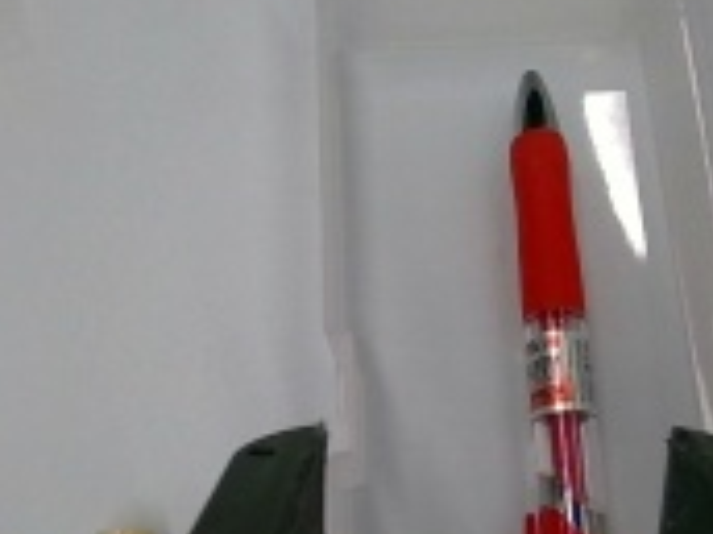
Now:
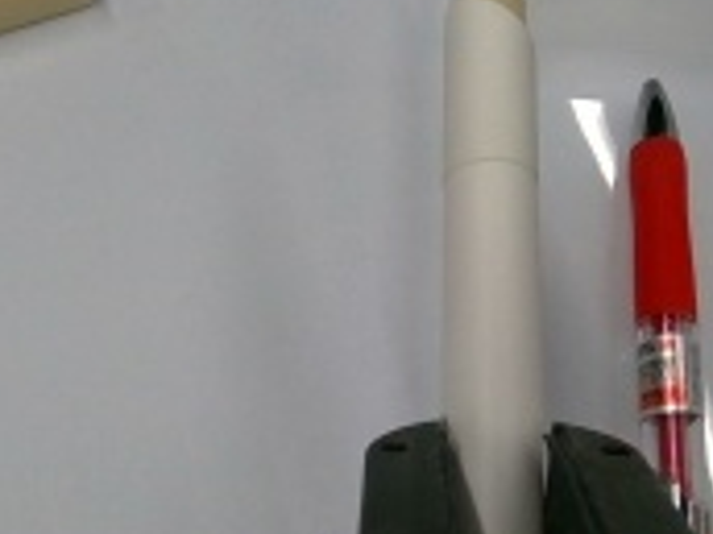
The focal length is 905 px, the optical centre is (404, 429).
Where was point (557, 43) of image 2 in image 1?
[430, 46]
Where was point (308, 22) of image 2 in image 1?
[181, 49]
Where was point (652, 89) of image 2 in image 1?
[531, 81]
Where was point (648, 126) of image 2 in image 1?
[527, 119]
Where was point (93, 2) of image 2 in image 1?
out of view
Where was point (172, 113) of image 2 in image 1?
[47, 153]
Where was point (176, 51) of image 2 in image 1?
[50, 91]
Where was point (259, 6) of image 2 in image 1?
[131, 37]
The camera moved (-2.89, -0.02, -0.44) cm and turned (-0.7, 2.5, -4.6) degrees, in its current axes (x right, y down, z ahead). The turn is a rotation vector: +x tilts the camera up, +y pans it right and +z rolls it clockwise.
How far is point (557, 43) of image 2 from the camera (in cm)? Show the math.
Same point in image 1: (430, 46)
Lens distortion: small
With the camera's turn undone = (430, 46) rotated by (0.7, -2.5, 4.6) degrees = (422, 35)
Disparity in x = 422 - 557 = -135 px
Pixels from centre = 422 - 404 = 18 px
Depth = (focal length × move right - pixels from centre × move ahead) / disparity = (905 × (-2.89) - 18 × (-0.44)) / (-135) = (-2615.45 - (-7.92)) / (-135) = -2607.53 / (-135) = 19.3 cm
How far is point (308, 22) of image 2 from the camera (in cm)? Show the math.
Same point in image 1: (181, 49)
Lens distortion: small
With the camera's turn undone = (181, 49) rotated by (0.7, -2.5, 4.6) degrees = (170, 13)
Disparity in x = 170 - 308 = -138 px
Pixels from centre = 170 - 404 = -234 px
Depth = (focal length × move right - pixels from centre × move ahead) / disparity = (905 × (-2.89) - (-234) × (-0.44)) / (-138) = (-2615.45 - 102.96) / (-138) = -2718.41 / (-138) = 19.7 cm
